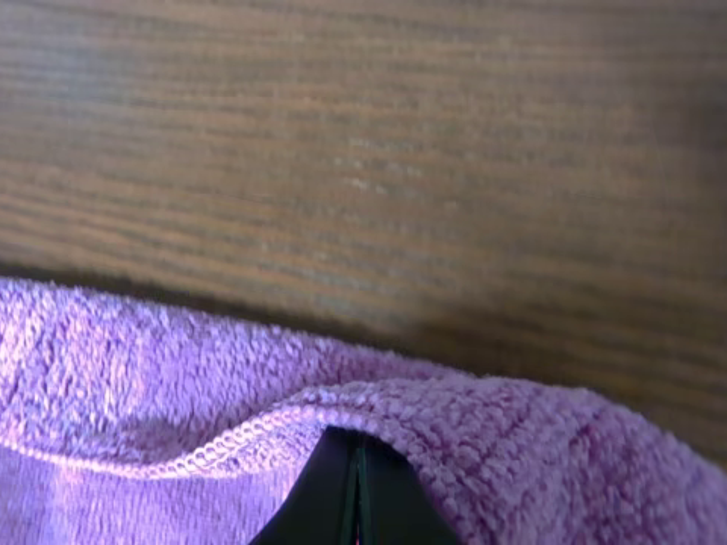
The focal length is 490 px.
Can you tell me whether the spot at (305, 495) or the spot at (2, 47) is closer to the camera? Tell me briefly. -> Should be the spot at (305, 495).
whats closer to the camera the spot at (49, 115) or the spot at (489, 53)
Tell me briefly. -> Should be the spot at (489, 53).
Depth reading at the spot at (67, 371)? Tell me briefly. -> Looks like 14.2 centimetres.
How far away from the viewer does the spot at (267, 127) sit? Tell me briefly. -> 15.2 centimetres or so.
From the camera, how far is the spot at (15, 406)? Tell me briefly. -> 14.3 centimetres or so.
